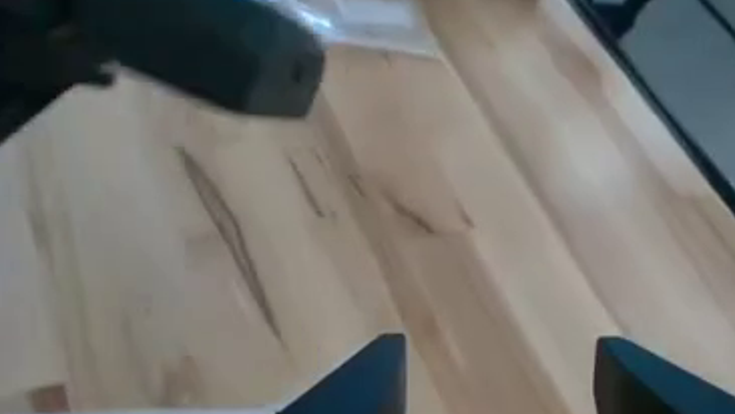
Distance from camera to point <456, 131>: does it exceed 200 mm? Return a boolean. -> true
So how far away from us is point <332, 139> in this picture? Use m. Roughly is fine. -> That's 0.30 m.
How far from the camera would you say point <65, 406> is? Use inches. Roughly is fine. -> 8 in.
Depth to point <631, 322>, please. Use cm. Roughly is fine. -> Its depth is about 28 cm.
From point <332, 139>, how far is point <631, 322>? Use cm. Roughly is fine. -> Looks like 16 cm.
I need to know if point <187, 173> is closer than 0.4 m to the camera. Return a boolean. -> true
